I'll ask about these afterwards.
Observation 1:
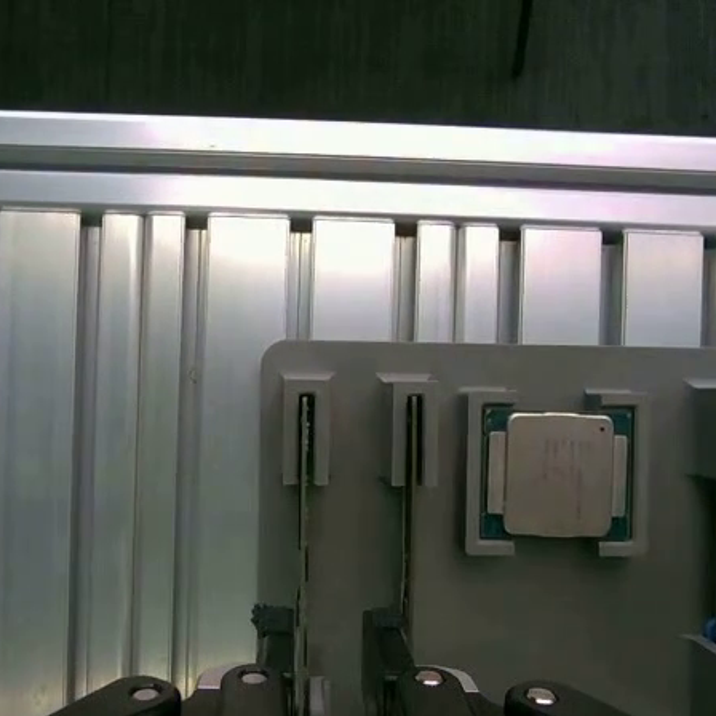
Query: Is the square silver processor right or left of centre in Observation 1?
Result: right
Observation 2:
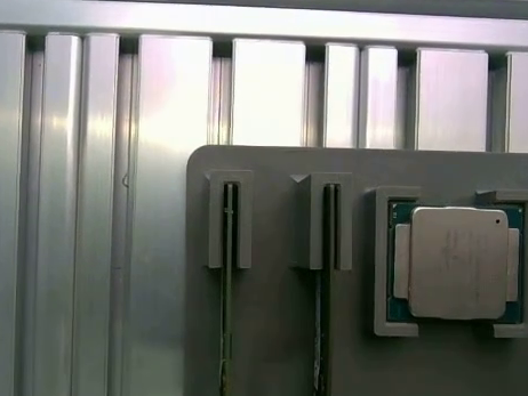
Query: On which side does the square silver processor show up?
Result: right
